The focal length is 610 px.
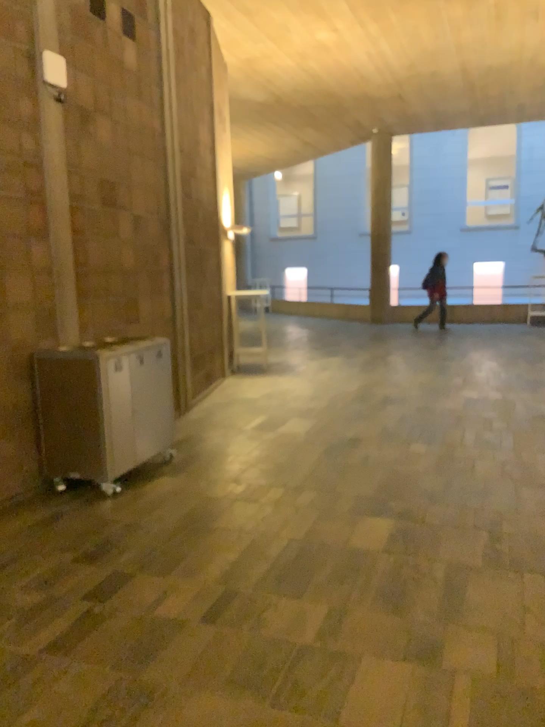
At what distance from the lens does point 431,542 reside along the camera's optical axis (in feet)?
11.1

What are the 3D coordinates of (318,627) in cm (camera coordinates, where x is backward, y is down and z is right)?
(-261, 116, 20)

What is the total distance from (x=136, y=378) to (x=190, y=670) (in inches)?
101

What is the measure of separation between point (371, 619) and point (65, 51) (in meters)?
4.29

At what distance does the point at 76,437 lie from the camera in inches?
169

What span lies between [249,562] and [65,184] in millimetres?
3037

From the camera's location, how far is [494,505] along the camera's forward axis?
385 centimetres

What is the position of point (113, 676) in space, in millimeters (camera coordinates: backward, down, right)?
(-2346, 1227, -604)

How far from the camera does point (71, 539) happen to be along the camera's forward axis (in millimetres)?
3539

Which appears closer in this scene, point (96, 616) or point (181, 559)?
point (96, 616)

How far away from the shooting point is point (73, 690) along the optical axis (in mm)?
2279

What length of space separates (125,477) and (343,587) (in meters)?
2.18

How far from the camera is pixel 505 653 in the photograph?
2.43m

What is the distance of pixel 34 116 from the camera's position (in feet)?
14.0

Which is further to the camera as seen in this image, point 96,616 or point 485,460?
point 485,460

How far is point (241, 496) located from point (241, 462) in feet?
2.22

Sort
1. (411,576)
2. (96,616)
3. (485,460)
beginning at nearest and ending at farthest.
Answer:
(96,616) < (411,576) < (485,460)

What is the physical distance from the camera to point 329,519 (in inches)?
146

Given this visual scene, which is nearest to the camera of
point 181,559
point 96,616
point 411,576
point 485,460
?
point 96,616

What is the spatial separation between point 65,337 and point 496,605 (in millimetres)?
3379

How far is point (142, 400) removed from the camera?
469 centimetres

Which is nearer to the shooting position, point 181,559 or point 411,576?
point 411,576

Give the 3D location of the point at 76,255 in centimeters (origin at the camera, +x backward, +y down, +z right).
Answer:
(-468, -76, -149)
